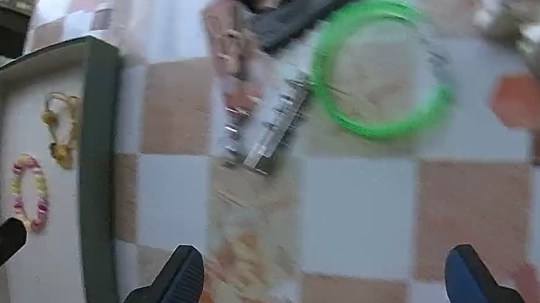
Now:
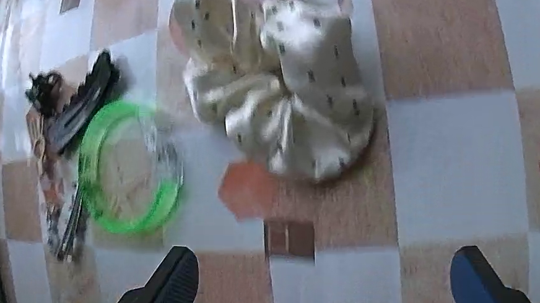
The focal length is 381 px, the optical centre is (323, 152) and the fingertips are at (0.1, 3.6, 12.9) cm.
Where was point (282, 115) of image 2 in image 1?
out of view
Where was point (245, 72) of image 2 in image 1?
out of view
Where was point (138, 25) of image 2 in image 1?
out of view
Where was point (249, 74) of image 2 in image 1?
out of view
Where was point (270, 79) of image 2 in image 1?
out of view
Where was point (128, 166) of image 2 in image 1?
[376, 68]
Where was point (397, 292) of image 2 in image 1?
out of view
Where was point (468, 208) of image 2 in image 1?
out of view
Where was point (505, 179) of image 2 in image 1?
out of view
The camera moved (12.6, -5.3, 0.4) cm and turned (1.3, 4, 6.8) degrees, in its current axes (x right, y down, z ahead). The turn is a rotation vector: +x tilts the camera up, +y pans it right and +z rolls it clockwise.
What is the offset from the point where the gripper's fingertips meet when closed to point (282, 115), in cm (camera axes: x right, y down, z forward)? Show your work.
In image 1: out of view, so can't triangulate
Estimated depth ~ 16.4 cm
Right of the camera = (x - centre x) * depth / focal length = (282 - 323) * 16.4 / 381 = -1.8 cm
Down from the camera = (y - centre y) * depth / focal length = (115 - 152) * 16.4 / 381 = -1.6 cm
Offset = (right, down, depth) - fingertips = (-1.8, -1.6, 16.4) - (0.1, 3.6, 12.9) = (-1.9, -5.2, 3.5) cm
Would the fingertips close on that exact spot? no
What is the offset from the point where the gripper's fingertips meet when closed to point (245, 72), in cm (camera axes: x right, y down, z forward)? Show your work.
In image 1: out of view, so can't triangulate
Estimated depth ~ 16.9 cm
Right of the camera ~ -3.5 cm
Down from the camera ~ -3.7 cm
Offset = (right, down, depth) - fingertips = (-3.5, -3.7, 16.9) - (0.1, 3.6, 12.9) = (-3.6, -7.3, 4.0) cm
Would the fingertips close on that exact spot? no
